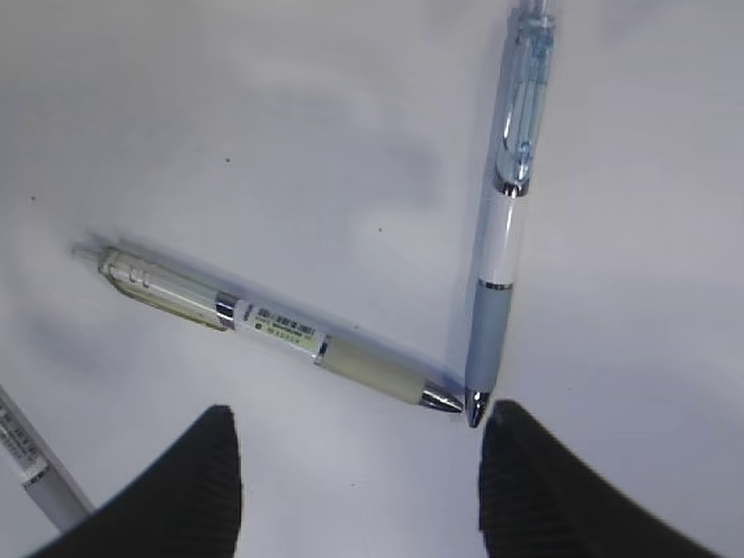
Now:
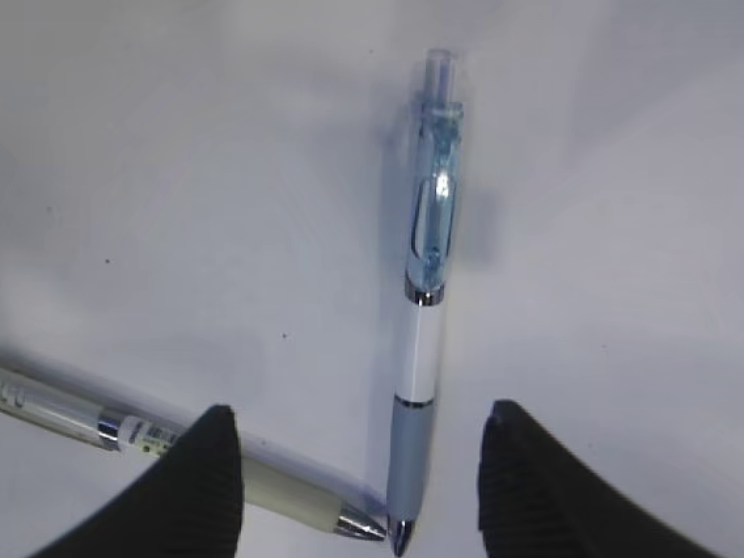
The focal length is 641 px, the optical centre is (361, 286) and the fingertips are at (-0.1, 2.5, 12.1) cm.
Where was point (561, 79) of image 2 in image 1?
out of view
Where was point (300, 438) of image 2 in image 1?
[388, 322]
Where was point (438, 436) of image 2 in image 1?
[512, 321]
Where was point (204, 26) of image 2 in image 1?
out of view
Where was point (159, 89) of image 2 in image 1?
out of view
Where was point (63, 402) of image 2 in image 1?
[184, 286]
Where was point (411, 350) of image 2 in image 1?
[497, 238]
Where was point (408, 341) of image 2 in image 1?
[492, 230]
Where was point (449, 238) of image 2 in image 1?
[536, 137]
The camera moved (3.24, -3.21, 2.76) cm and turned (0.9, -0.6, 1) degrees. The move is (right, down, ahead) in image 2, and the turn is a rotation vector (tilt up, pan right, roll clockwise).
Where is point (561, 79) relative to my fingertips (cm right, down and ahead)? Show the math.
Match in image 1: out of view, so can't triangulate
Depth by eye: about 16.7 cm
Right of the camera = (x - centre x) * depth / focal length = (561 - 361) * 16.7 / 641 = 5.2 cm
Down from the camera = (y - centre y) * depth / focal length = (79 - 286) * 16.7 / 641 = -5.4 cm
From the fingertips = (right, down, depth) - fingertips = (5.2, -5.4, 16.7) - (-0.1, 2.5, 12.1) = (5.3, -7.9, 4.6) cm
Between the fingers? no
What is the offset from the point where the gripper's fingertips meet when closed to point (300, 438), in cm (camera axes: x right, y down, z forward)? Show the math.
Match in image 1: (388, 322)
Lens distortion: small
Without the rotation = (388, 322) rotated by (-0.9, 0.6, -1) degrees = (395, 332)
Parallax in y = 332 - 438 = -106 px
Pixels from centre = 332 - 286 = 46 px
Depth = (focal length * move down - pixels from centre * move ahead) / parallax = (641 * (-3.21) - 46 * 2.76) / (-106) = (-2057.61 - 126.96) / (-106) = -2184.57 / (-106) = 20.6 cm
Right of the camera = (x - centre x) * depth / focal length = (300 - 361) * 20.6 / 641 = -2.0 cm
Down from the camera = (y - centre y) * depth / focal length = (438 - 286) * 20.6 / 641 = 4.9 cm
From the fingertips = (right, down, depth) - fingertips = (-2.0, 4.9, 20.6) - (-0.1, 2.5, 12.1) = (-1.9, 2.4, 8.5) cm
Between the fingers? no
